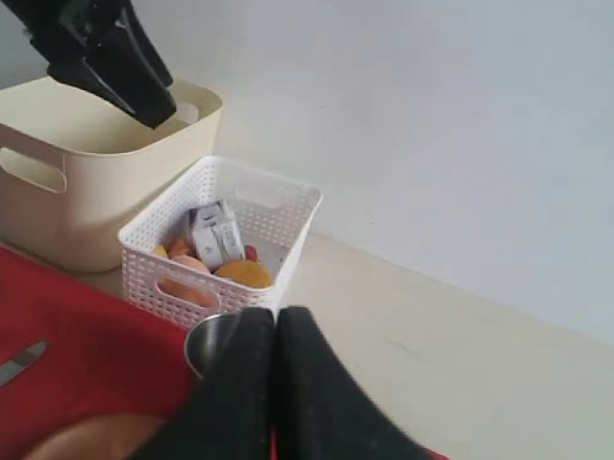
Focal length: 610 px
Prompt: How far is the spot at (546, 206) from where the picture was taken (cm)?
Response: 65.0

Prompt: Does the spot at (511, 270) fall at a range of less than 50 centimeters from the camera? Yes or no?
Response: No.

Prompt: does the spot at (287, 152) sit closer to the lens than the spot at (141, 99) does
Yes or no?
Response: No.

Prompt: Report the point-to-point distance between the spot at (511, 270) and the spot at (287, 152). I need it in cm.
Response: 28.7

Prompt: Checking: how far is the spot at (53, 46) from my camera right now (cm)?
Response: 35.1

